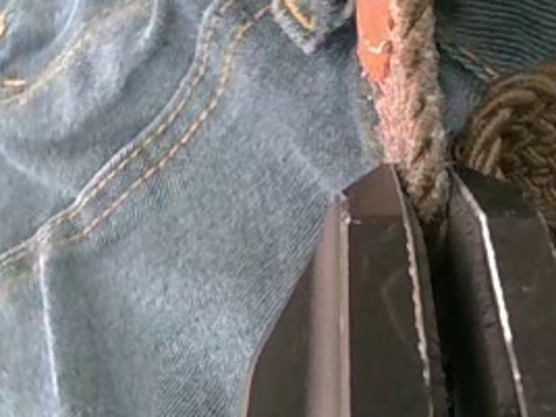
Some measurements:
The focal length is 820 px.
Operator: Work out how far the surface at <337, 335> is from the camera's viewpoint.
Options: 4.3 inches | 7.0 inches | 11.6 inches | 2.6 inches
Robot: 2.6 inches
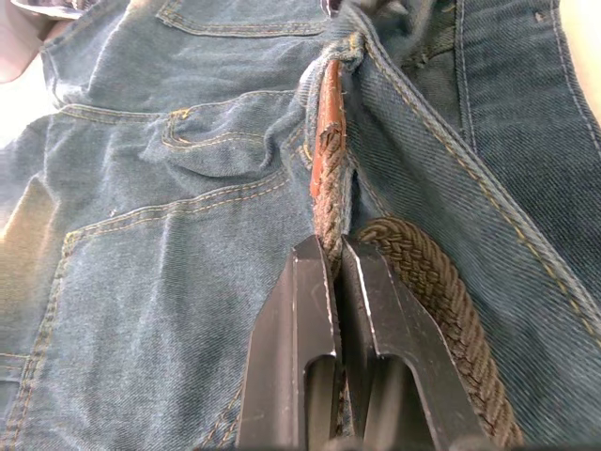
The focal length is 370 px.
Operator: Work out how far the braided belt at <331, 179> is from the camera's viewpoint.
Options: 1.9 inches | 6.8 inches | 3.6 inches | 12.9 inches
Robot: 3.6 inches
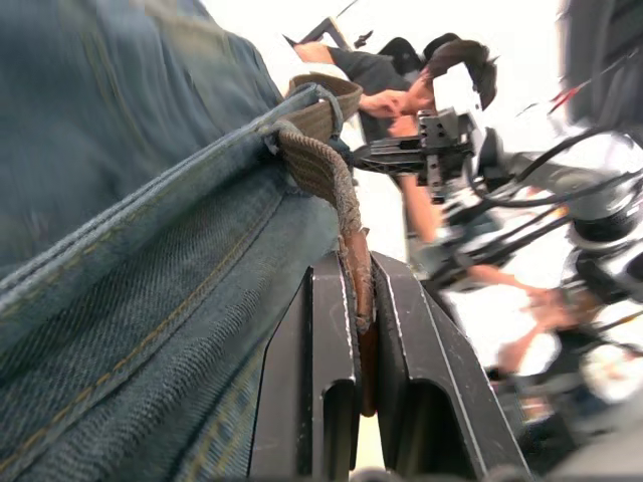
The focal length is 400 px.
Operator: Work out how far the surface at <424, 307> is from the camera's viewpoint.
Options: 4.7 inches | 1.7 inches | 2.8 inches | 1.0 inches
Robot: 2.8 inches
